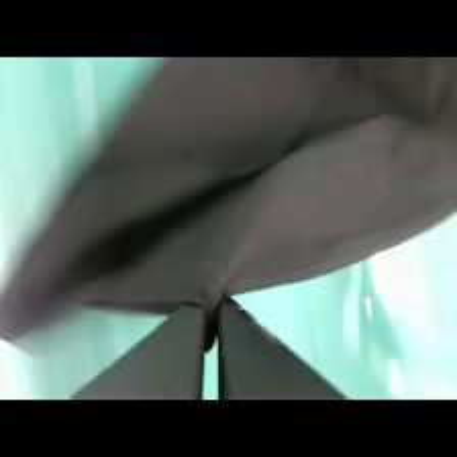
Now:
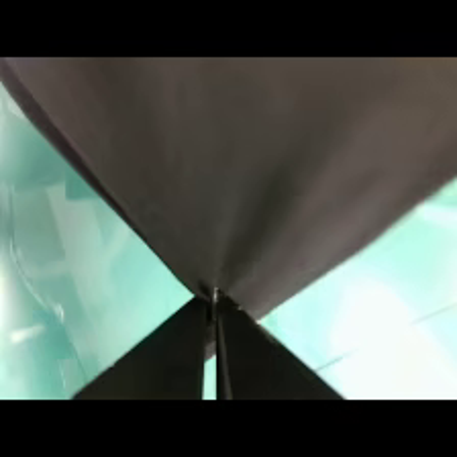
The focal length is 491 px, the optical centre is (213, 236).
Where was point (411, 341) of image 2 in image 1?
out of view
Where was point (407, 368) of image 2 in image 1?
out of view
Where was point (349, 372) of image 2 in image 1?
out of view
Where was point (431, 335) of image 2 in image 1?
out of view
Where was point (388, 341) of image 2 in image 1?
out of view
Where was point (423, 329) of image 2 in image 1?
out of view
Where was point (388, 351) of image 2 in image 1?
out of view
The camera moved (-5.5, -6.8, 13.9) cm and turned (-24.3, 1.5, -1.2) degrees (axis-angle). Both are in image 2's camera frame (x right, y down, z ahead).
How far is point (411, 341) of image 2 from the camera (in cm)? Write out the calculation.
Same point in image 1: out of view, so can't triangulate
Estimated depth ≈ 45.3 cm
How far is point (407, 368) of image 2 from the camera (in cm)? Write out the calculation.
Same point in image 1: out of view, so can't triangulate
Estimated depth ≈ 46.1 cm
